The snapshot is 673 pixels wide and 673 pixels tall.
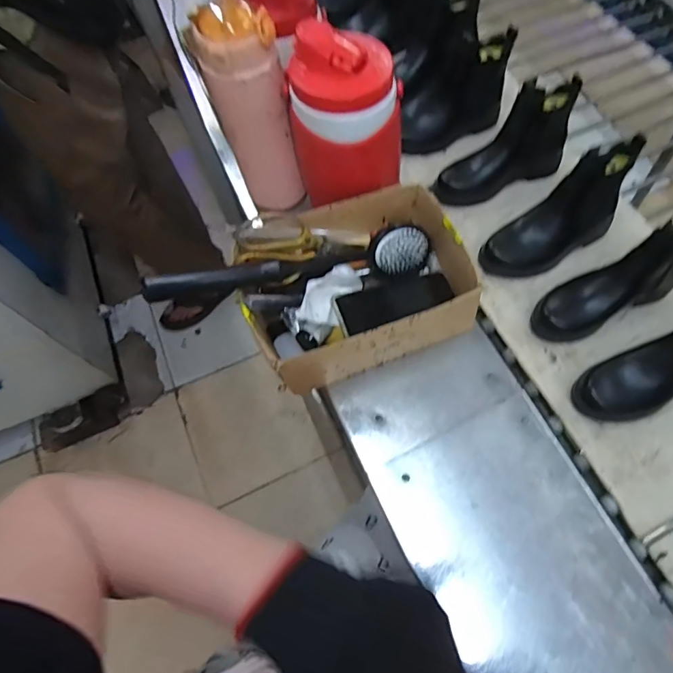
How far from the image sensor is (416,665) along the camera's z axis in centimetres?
25.1

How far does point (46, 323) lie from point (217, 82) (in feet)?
2.593

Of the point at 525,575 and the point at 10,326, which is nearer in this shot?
the point at 525,575

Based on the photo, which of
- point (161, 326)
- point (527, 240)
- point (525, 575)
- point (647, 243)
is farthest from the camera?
point (161, 326)

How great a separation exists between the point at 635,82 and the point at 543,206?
1.978ft

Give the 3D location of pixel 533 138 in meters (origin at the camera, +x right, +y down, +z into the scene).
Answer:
(0.319, -0.316, 0.695)

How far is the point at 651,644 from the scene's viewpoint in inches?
16.36

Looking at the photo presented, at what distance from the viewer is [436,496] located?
1.740ft

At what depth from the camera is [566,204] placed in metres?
0.619

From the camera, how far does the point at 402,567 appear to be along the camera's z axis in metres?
0.518

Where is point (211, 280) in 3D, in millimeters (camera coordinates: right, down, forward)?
(-138, -62, 554)

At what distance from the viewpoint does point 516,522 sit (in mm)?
494

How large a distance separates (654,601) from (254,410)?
1099 mm

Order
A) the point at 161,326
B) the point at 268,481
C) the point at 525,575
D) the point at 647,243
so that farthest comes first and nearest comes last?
1. the point at 161,326
2. the point at 268,481
3. the point at 647,243
4. the point at 525,575

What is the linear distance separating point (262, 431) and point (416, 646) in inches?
44.35

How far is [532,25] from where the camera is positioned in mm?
1065

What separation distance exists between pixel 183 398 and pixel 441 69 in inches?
43.66

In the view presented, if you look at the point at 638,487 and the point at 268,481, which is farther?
the point at 268,481

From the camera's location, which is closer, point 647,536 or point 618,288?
point 647,536

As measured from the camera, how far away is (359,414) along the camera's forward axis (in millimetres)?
588

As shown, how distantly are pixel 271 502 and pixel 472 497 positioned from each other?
0.843m

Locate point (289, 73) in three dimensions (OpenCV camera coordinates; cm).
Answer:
(-5.1, -31.8, 57.9)

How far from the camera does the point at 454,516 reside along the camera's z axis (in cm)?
51.2
